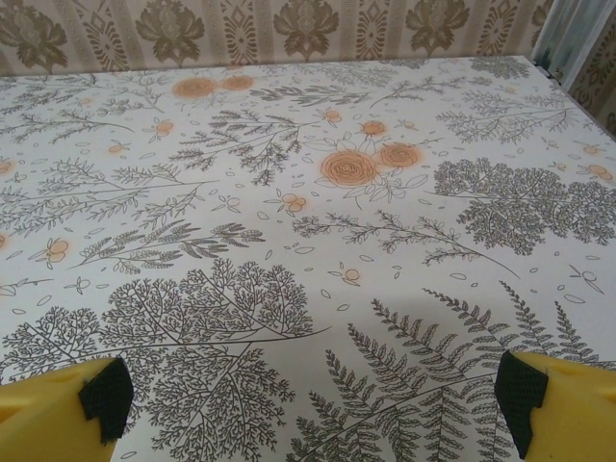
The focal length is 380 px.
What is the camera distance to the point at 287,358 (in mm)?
179

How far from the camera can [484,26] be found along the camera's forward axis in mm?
413

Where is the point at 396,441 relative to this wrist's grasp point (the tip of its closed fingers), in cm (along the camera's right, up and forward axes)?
(3.4, -5.2, 6.1)

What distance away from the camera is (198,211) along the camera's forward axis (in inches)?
9.60

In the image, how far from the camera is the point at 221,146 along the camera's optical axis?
28.9 cm

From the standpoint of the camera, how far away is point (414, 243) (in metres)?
0.23

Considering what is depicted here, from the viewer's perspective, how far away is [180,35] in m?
0.39

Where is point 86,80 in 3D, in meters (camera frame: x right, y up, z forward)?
(-0.219, 0.147, 0.362)

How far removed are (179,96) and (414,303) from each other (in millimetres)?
277

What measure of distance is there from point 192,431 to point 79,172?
20.7 centimetres

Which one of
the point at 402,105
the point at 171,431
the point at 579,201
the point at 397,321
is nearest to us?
the point at 171,431

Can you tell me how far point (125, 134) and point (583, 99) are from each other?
1.554 feet

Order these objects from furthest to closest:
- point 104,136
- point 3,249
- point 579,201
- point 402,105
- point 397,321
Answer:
point 402,105
point 104,136
point 579,201
point 3,249
point 397,321

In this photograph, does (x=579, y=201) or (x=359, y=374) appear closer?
(x=359, y=374)

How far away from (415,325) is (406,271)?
0.03 m

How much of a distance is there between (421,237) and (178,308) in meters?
0.14

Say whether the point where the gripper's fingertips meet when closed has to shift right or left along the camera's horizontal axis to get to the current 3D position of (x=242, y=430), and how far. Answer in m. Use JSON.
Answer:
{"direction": "left", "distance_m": 0.030}

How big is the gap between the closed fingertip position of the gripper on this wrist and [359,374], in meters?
0.09

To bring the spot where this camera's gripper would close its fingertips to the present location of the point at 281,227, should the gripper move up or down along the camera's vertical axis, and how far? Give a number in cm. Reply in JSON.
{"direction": "up", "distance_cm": 3.8}

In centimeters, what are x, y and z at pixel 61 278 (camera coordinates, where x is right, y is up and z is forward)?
(-14.0, -2.7, 20.9)

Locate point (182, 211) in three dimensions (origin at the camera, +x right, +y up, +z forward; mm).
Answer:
(-83, 13, 244)

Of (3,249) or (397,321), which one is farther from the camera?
(3,249)

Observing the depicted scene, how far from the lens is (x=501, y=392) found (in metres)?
0.09

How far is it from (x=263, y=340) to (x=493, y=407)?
0.355 ft

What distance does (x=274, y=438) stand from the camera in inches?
6.12

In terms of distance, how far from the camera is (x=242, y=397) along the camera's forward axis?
6.57 inches
